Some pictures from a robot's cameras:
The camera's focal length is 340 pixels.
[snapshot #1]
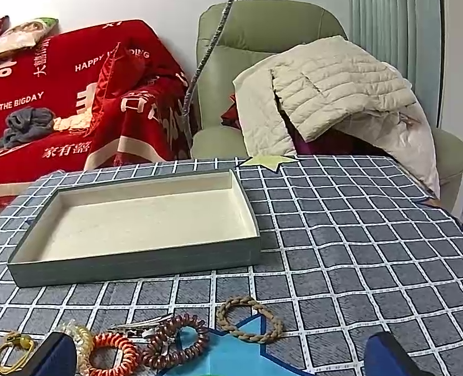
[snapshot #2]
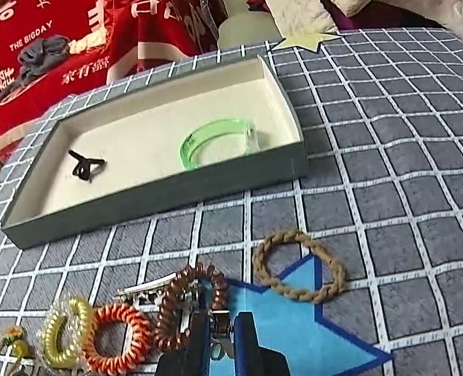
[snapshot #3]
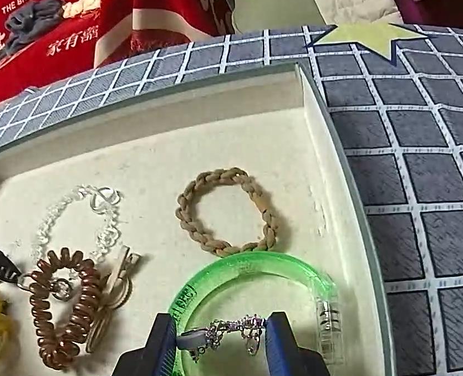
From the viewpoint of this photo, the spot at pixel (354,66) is 26 centimeters away.
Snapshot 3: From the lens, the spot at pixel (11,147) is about 24 centimeters away.
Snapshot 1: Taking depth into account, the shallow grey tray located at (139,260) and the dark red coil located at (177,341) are 10 centimeters apart.
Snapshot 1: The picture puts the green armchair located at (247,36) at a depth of 144 centimeters.
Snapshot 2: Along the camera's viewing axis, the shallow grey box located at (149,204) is 28 centimeters out.
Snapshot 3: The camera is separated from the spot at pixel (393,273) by 14 centimeters.
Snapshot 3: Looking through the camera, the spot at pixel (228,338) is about 13 centimeters away.
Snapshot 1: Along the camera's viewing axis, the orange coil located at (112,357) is 25 centimeters out.
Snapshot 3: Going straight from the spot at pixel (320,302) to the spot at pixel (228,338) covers 4 centimeters.
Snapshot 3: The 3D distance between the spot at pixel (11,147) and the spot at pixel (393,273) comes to 29 centimeters.
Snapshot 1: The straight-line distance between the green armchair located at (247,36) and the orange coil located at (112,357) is 147 centimeters.
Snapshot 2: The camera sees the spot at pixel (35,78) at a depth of 125 centimeters.
